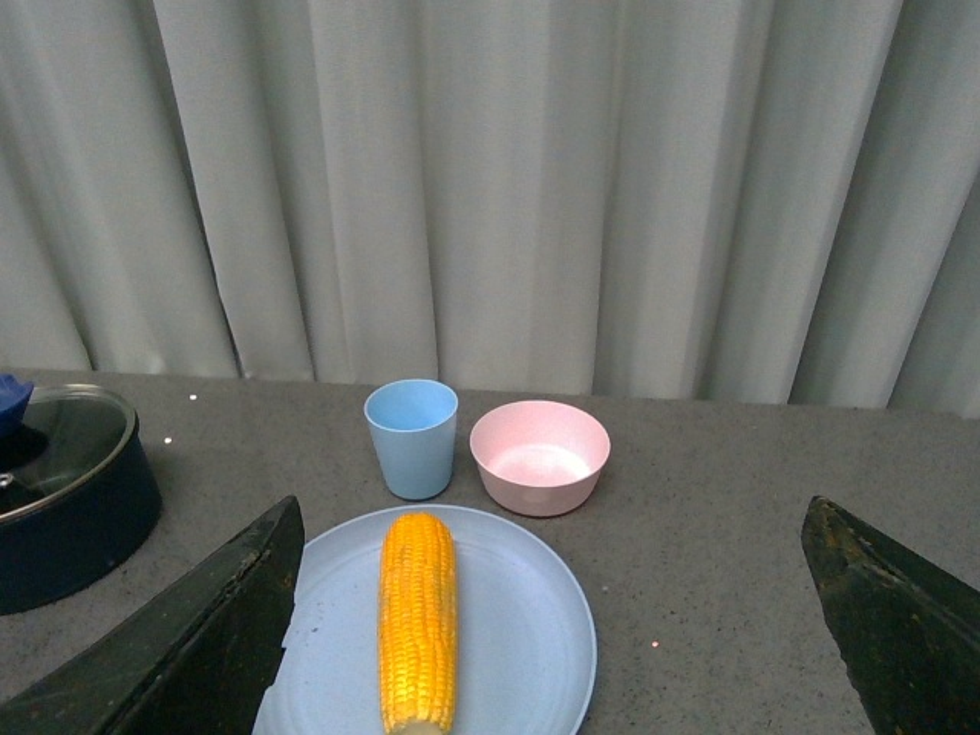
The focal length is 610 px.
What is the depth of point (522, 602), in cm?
42.6
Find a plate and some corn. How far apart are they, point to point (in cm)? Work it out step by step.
Plate: pixel (521, 643), depth ≈ 39.9 cm
Corn: pixel (418, 617), depth ≈ 36.9 cm
Gap in the image plane ≈ 7.0 cm
Depth gap = 39.9 - 36.9 = 3.0 cm
Distance = √(gap in the image plane² + depth gap²) = √(7.0² + 3.0²) = 7.6 cm
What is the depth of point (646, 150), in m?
0.56
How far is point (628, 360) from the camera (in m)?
0.68
